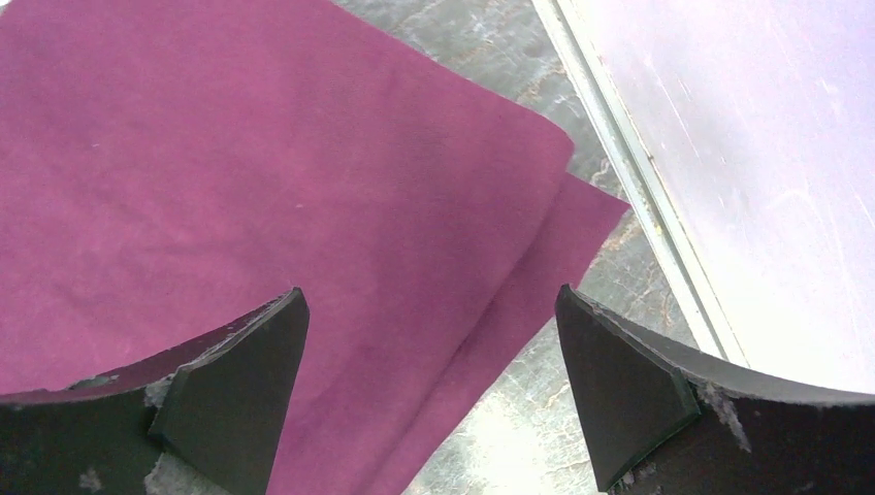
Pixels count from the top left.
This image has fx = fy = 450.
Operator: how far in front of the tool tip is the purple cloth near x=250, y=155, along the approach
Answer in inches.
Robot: 3.7 in
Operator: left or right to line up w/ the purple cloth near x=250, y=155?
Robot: left
